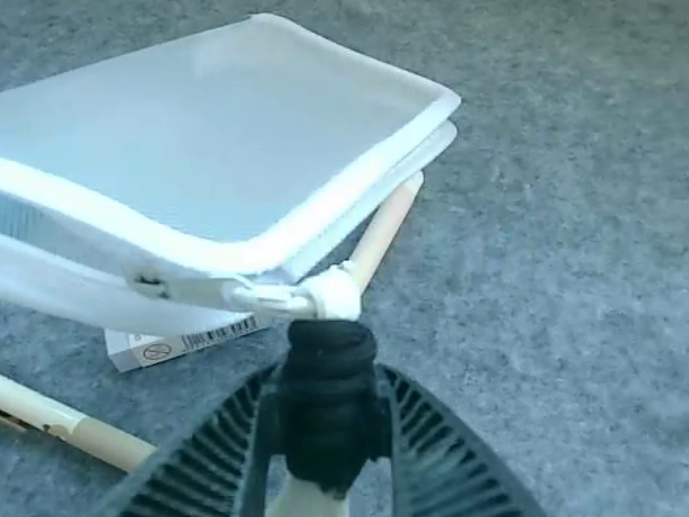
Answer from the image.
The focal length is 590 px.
What's the range from the camera to point (309, 445)? [cm] 11.3 centimetres
Out of the pale stick at (385, 229) and point (58, 1), which is closer in? the pale stick at (385, 229)
Estimate how far from the lens point (490, 166) is. [cm] 28.5 centimetres
Compare point (477, 79) with point (54, 393): which one is closer to the camera? point (54, 393)
